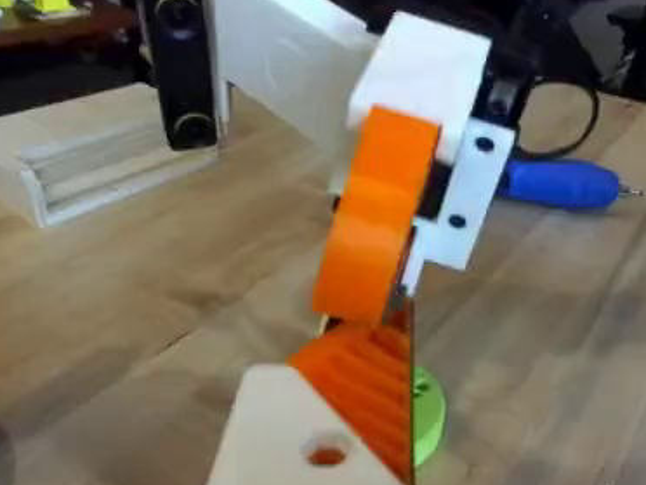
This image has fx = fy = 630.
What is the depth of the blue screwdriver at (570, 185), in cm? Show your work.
Actual size ≈ 4.6 cm
Edges: (570, 160), (570, 209)
Apparent size = 209 - 160 = 49 px
Depth = focal length * actual size / apparent size = 630 * 4.6 / 49 = 59.1 cm
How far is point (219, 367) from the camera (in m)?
0.414
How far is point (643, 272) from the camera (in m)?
0.549
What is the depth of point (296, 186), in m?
0.622
